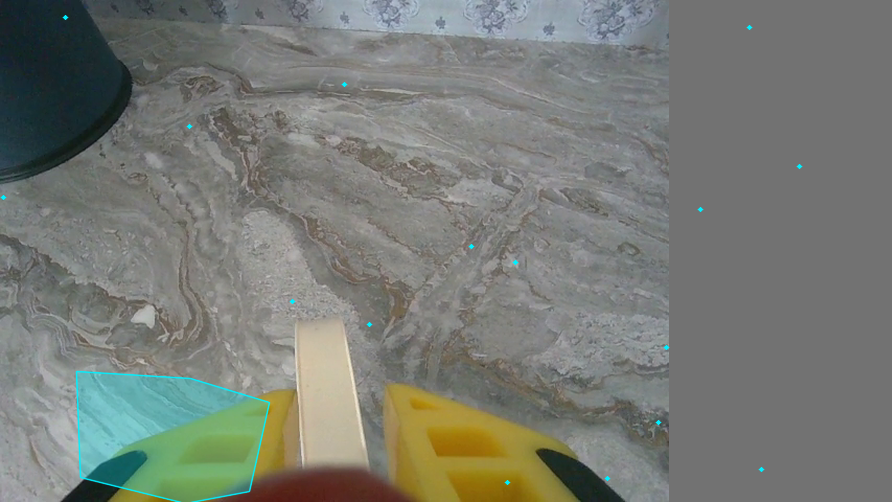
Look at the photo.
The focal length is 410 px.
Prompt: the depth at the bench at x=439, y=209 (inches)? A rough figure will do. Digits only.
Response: 14

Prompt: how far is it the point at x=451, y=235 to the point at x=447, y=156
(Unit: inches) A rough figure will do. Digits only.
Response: 3

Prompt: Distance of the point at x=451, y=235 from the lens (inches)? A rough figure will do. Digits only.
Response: 13

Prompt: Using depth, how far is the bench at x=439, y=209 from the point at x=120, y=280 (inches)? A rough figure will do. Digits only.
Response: 11

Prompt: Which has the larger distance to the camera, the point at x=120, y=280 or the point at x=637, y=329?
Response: point at x=120, y=280

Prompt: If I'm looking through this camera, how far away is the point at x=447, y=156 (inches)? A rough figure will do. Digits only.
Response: 15

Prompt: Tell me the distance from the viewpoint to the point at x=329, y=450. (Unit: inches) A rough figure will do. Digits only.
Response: 4

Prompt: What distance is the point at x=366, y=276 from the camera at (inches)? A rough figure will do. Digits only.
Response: 13

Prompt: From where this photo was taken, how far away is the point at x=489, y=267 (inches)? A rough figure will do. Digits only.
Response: 12

